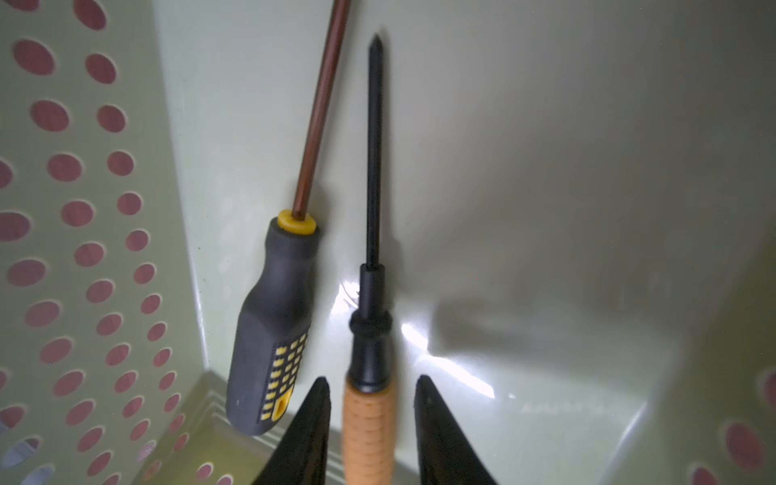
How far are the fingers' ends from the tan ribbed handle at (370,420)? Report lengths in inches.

0.6in

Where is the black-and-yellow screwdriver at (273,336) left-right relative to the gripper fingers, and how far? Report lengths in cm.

Left 4.1cm

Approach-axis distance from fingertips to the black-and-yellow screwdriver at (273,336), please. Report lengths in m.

0.015m

